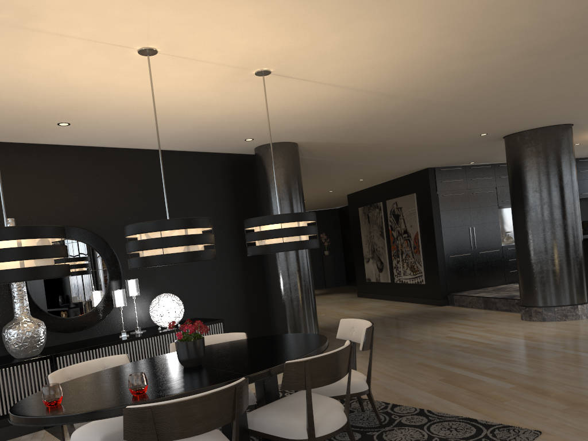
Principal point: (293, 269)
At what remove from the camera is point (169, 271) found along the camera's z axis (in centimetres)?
577

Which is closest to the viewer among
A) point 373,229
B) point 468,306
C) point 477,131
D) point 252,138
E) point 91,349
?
point 91,349

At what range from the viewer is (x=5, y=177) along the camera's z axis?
4.72 m

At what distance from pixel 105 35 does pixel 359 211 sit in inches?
406

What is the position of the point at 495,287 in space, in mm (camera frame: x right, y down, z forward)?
(4071, 371, 10254)

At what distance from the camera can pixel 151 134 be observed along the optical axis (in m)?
5.06

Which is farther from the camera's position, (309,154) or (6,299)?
(309,154)

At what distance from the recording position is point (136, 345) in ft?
15.9

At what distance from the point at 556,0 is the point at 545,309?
512cm

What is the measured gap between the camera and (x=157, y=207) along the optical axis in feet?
18.7

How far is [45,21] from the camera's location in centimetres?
262

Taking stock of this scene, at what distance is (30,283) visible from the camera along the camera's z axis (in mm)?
4801

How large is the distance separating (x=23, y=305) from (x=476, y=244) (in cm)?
842

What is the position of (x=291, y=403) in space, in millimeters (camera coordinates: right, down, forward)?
(-13, 862, 3255)

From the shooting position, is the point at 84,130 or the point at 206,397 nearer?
the point at 206,397

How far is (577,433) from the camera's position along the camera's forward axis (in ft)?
11.0

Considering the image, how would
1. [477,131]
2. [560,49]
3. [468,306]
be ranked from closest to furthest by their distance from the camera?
1. [560,49]
2. [477,131]
3. [468,306]

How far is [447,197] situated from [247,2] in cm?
805

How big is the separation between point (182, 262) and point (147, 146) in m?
3.09

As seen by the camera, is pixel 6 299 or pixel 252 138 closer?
pixel 6 299

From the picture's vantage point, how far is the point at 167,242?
9.48 ft

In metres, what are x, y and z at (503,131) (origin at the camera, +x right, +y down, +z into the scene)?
(2.92, -1.92, 7.08)

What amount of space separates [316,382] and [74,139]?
11.8ft
